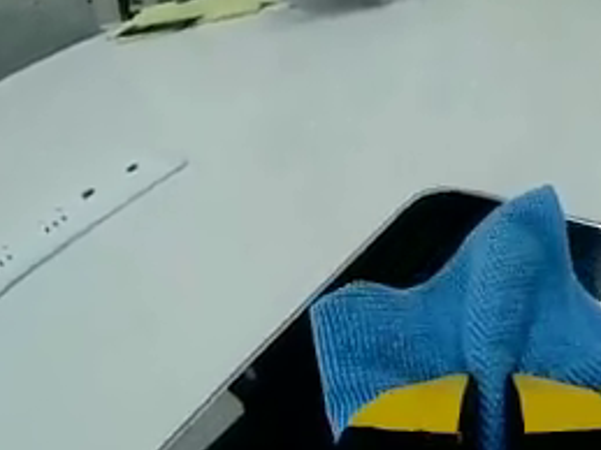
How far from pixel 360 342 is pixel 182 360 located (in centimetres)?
7.4

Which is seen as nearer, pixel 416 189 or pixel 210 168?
pixel 416 189

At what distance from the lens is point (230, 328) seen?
0.177 m

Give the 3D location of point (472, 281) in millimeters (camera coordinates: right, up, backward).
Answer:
(48, -17, -132)

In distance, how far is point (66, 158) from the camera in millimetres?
337

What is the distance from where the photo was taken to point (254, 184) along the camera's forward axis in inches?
10.02

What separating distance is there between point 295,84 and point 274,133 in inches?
3.27

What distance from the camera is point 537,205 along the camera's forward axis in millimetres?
135

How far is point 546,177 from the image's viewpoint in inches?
8.13

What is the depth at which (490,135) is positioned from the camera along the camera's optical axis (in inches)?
9.76

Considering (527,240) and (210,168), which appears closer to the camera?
(527,240)

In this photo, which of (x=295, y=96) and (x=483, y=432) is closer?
(x=483, y=432)

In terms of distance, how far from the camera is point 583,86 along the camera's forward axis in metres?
0.280

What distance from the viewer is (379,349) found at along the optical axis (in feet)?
0.415

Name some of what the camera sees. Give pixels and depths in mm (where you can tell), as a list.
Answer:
- blue cleaning cloth (502,328): 121 mm
- power strip (10,284)

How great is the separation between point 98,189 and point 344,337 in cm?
21.6

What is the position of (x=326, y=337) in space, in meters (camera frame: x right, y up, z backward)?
(0.006, -0.030, -0.131)
